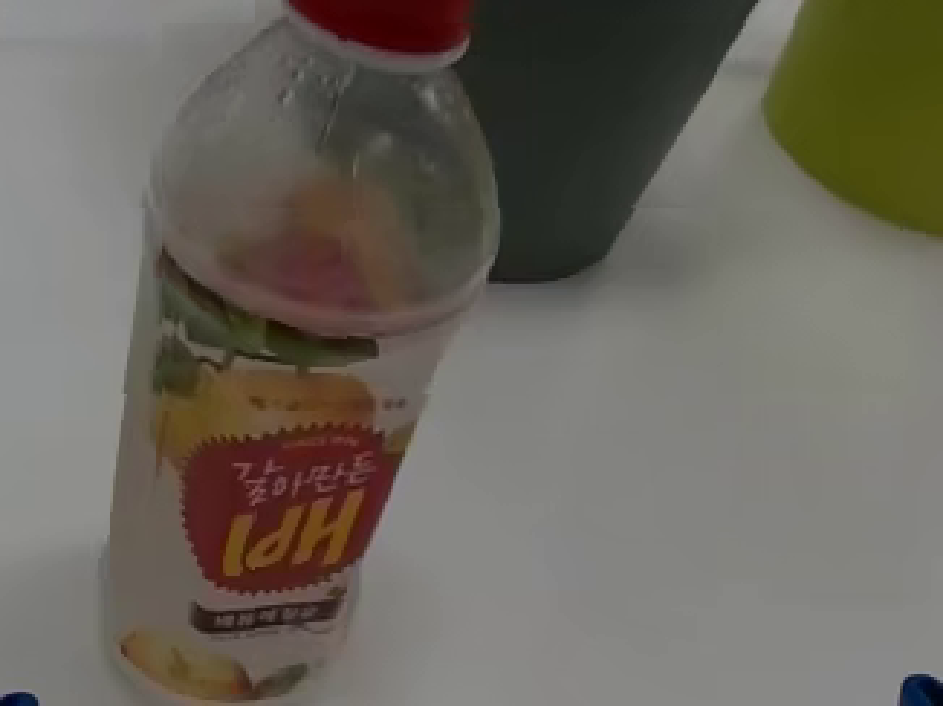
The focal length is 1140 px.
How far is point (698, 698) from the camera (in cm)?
34.5
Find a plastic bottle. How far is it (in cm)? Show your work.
Location: (299, 334)
Edge pixels: (144, 215), (450, 340)
Span in pixels = sqrt((450 - 144)^2 + (340 - 215)^2) = 331 px
Actual span ≈ 6.1 cm
Distance = focal length * actual span / span in pixels = 1140 * 6.1 / 331 = 21.0 cm
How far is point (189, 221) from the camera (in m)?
0.198
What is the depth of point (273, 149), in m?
0.190
